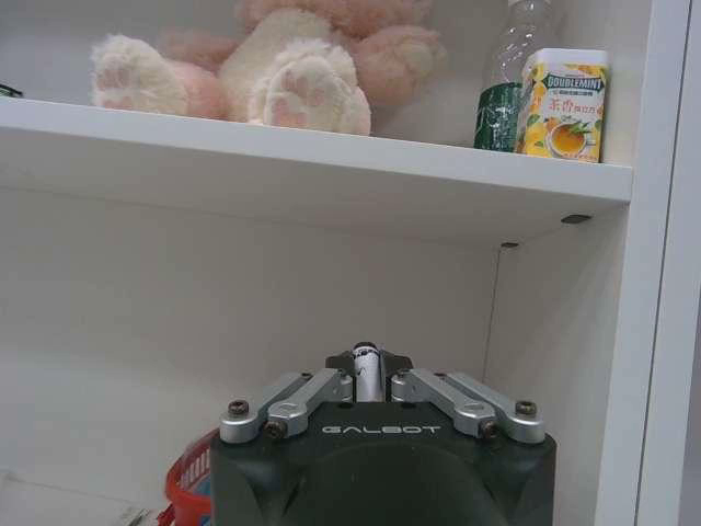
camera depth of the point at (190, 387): 47 cm
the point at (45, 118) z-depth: 24 cm
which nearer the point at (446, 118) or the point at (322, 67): The point at (322, 67)
